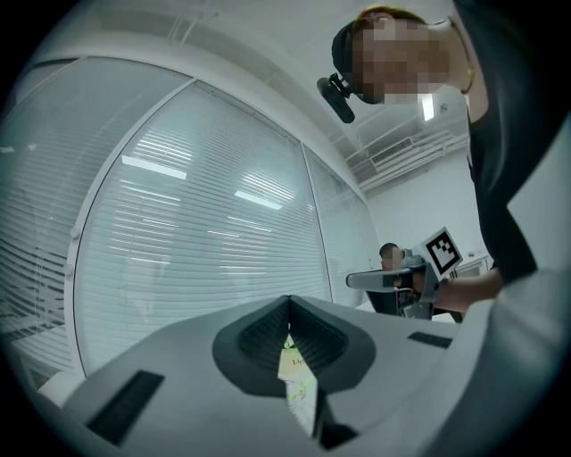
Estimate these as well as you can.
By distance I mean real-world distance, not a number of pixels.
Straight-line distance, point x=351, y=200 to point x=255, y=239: 165.2 centimeters.
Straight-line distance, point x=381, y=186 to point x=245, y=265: 308.6 centimeters.
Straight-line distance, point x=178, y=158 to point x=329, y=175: 142.4 centimeters.
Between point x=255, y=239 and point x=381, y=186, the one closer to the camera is point x=255, y=239.
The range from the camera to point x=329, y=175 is 144.6 centimeters.
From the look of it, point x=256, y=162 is 69.0 centimeters from the camera.
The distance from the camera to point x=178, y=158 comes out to 39.7 centimeters.
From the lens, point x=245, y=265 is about 47.9 centimeters away.
